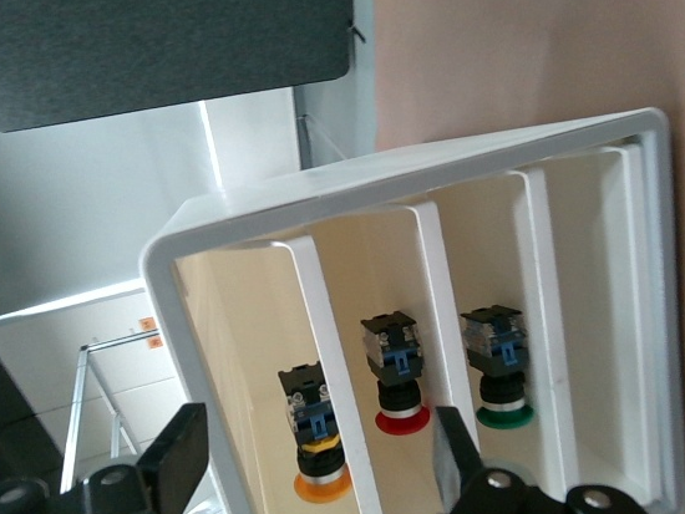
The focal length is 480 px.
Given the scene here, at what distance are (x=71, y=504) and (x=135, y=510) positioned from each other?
0.98 inches

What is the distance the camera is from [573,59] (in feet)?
1.091

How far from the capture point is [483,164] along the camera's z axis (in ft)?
0.789

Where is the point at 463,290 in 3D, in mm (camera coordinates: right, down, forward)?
(87, 24, 347)

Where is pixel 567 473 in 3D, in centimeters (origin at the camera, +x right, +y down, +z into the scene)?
(14.3, 13.8, 30.3)

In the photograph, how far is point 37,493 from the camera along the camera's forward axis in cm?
10.3

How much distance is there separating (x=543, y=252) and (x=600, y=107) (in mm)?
126

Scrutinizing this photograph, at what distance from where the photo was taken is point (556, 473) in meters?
0.310

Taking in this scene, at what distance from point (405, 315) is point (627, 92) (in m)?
0.199

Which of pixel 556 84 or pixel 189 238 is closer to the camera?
pixel 189 238

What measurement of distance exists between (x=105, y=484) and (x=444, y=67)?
0.486 metres

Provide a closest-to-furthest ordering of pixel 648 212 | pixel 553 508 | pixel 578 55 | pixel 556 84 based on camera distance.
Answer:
pixel 553 508, pixel 648 212, pixel 578 55, pixel 556 84

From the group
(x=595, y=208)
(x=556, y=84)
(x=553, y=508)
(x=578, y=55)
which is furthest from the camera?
(x=556, y=84)

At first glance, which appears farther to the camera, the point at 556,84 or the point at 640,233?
the point at 556,84

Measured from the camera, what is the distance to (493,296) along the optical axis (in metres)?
0.333

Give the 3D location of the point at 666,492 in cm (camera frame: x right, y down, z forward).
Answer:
(22.5, 16.3, 32.9)

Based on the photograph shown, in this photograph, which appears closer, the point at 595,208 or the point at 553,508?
the point at 553,508

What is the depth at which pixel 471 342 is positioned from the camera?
32.9cm

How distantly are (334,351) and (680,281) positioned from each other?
0.224 meters

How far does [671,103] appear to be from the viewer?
10.73 inches

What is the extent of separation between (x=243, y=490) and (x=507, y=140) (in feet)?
0.759

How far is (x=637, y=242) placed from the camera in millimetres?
287

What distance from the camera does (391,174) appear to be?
0.232 meters
